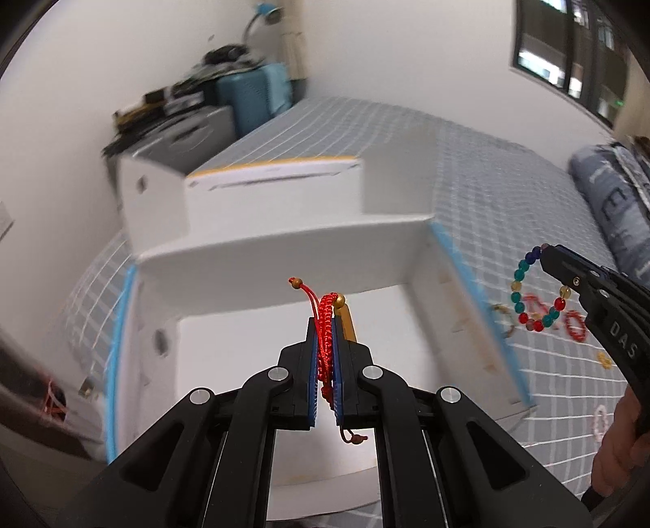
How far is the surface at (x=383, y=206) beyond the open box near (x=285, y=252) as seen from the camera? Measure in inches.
5.6 in
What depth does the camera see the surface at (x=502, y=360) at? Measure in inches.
6.7 in
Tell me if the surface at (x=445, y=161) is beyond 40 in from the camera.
no
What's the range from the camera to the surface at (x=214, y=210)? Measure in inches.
16.8 in
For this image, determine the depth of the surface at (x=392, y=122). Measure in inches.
34.5 in
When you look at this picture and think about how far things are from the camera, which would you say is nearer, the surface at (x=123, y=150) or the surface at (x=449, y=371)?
the surface at (x=449, y=371)
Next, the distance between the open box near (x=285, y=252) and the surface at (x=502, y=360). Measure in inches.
9.4 in
